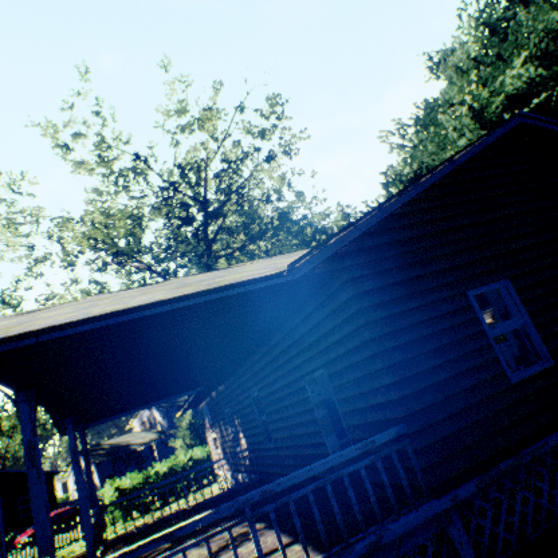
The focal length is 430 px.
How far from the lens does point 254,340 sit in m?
10.3

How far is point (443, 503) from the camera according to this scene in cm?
574

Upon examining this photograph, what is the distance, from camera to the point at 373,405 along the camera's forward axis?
22.5ft

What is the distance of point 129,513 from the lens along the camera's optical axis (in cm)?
2671

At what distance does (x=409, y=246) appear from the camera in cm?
729

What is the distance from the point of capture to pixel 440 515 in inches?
231

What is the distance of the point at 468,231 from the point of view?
25.6 ft

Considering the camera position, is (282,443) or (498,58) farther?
(498,58)

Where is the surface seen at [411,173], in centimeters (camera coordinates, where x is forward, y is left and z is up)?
(3065, -975, 775)

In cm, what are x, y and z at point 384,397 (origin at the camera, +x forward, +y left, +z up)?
(650, -159, -176)

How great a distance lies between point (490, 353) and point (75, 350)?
20.6 feet

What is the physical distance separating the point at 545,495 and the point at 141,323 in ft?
20.7

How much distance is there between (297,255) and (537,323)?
5.16 metres

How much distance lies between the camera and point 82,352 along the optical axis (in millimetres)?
6240

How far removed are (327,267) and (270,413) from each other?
270 inches

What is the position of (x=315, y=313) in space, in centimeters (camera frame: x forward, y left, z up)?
(804, -71, -62)

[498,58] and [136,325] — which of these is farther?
[498,58]

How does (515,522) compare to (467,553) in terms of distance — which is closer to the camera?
(467,553)

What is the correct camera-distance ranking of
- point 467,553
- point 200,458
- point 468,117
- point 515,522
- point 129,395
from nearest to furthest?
point 467,553 < point 515,522 < point 129,395 < point 468,117 < point 200,458

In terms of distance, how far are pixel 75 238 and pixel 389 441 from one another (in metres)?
25.0

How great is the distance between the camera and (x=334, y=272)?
271 inches

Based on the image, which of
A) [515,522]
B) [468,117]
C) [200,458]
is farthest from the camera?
[200,458]

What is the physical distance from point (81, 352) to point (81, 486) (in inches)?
270
